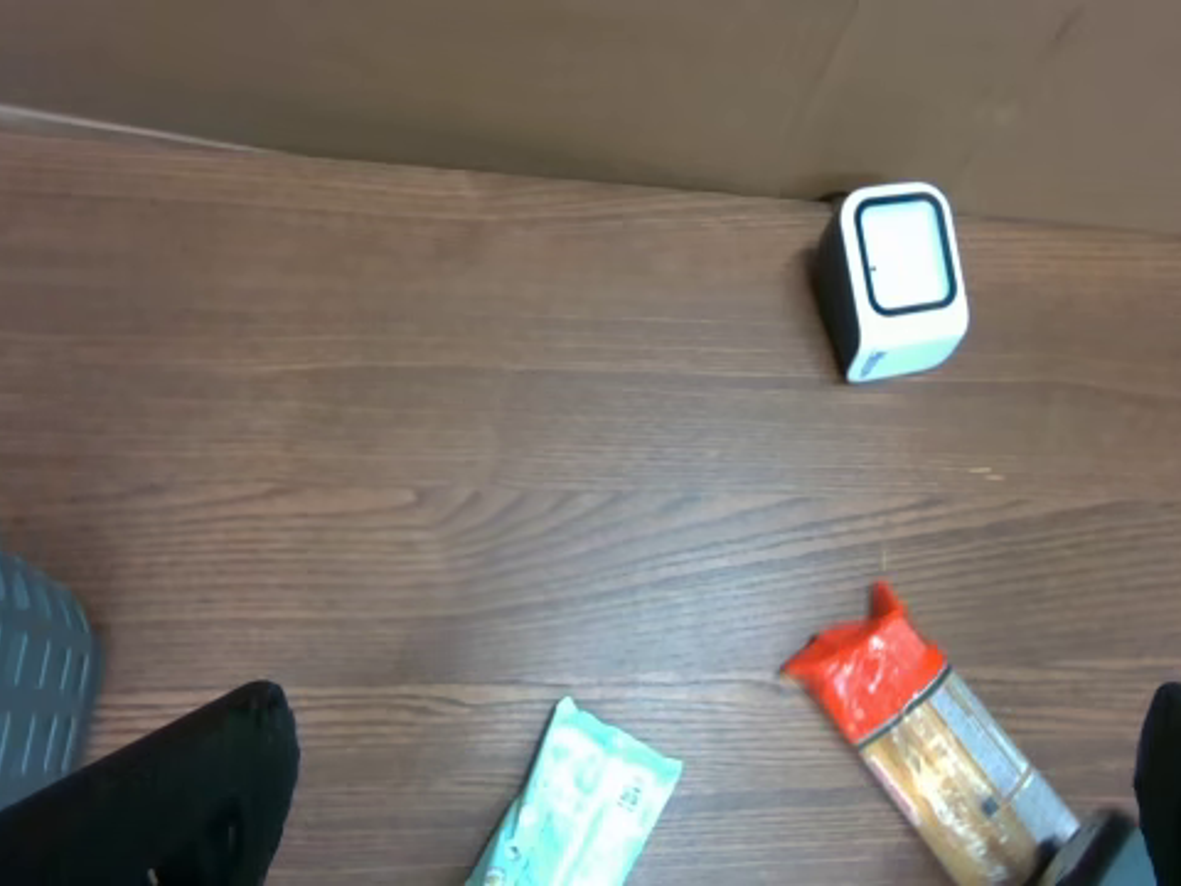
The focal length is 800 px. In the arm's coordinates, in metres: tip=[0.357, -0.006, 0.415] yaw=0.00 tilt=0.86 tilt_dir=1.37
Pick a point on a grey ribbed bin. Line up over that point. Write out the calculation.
Grey ribbed bin: at (3, 641)
Where the gripper would land: (548, 753)
Offset right in the image ≈ -0.240 m
Offset up in the image ≈ 0.041 m
Image right, in the arm's axes = (cos(yaw), sin(yaw)) = (cos(0.00), sin(0.00)) = (1.000, 0.000)
Image up, in the arm's axes = (-sin(yaw), cos(yaw)) = (0.000, 1.000)
Move = offset right × image right + offset up × image up = -0.240 × (1.000, 0.000) + 0.041 × (0.000, 1.000) = (-0.240, 0.041) m
Target = tip + move = (0.357, -0.006) + (-0.240, 0.041) = (0.117, 0.035) m
Distance to move = √((-0.240)² + 0.041²) = 0.243 m
Lined up before moving (within 0.02 m)? 0.243 ≥ 0.02, so no
